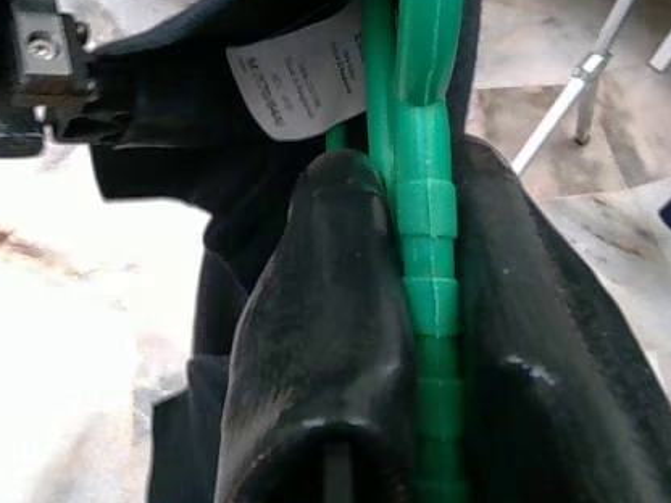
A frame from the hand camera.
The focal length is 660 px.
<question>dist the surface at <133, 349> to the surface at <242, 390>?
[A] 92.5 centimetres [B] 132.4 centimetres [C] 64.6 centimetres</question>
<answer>A</answer>
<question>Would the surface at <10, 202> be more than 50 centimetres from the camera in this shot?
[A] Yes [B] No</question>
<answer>A</answer>
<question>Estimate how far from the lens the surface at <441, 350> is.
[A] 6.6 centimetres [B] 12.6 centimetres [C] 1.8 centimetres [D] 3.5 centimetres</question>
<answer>A</answer>
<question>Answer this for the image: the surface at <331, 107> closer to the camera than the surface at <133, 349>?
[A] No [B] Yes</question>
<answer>B</answer>
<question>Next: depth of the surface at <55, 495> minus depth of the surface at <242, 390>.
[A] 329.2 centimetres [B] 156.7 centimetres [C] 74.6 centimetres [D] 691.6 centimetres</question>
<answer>C</answer>
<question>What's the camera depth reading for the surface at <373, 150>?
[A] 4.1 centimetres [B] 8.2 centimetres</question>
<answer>B</answer>
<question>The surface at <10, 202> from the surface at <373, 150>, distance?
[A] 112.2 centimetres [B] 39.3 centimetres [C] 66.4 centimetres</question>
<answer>A</answer>
